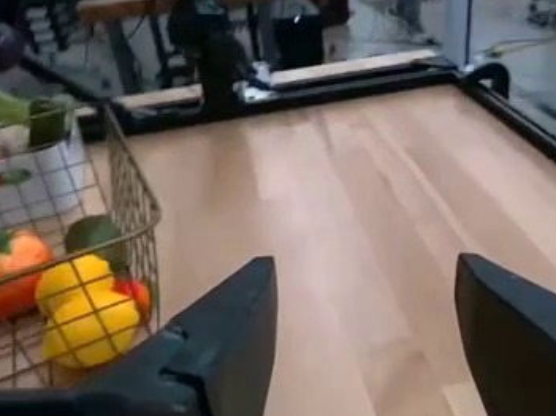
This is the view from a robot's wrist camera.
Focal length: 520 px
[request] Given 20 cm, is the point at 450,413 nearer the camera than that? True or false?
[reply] False
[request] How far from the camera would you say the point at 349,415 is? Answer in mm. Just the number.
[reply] 338
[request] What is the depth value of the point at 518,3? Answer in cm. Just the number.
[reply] 410.4
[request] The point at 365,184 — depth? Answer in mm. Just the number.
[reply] 593
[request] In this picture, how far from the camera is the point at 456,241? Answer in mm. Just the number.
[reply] 474
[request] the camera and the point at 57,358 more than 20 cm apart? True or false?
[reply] True
